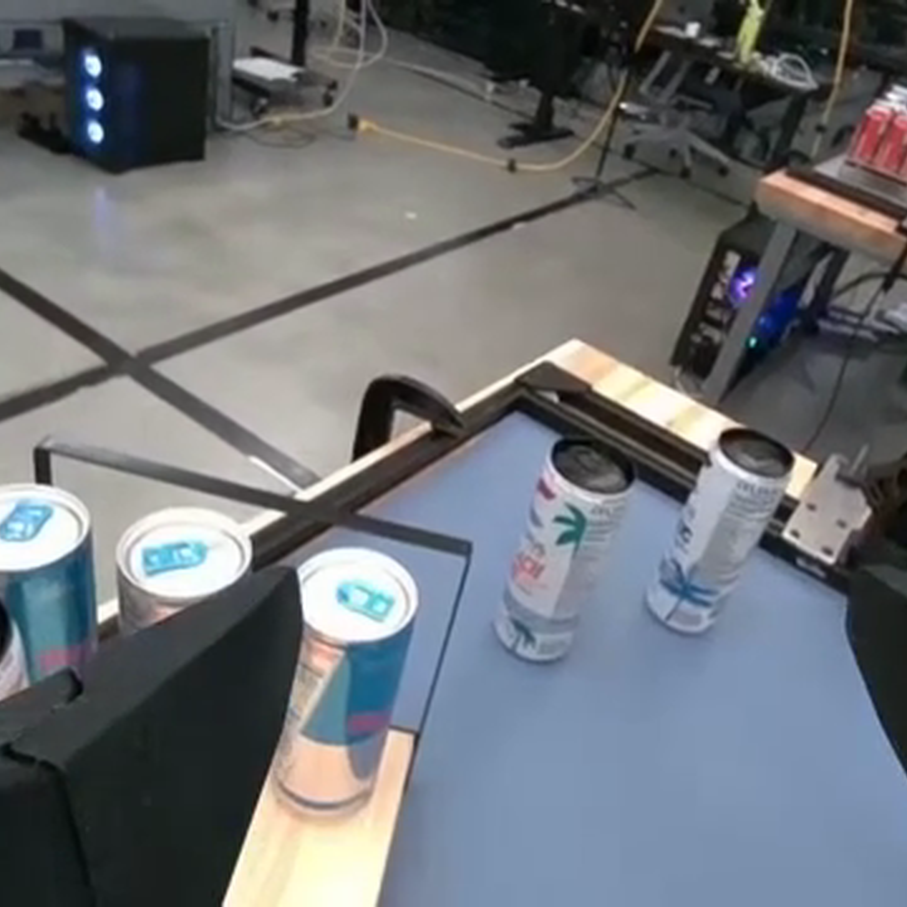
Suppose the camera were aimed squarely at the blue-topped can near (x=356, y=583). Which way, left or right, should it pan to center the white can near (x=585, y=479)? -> right
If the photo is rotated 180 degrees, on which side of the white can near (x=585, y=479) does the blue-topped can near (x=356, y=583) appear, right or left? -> right
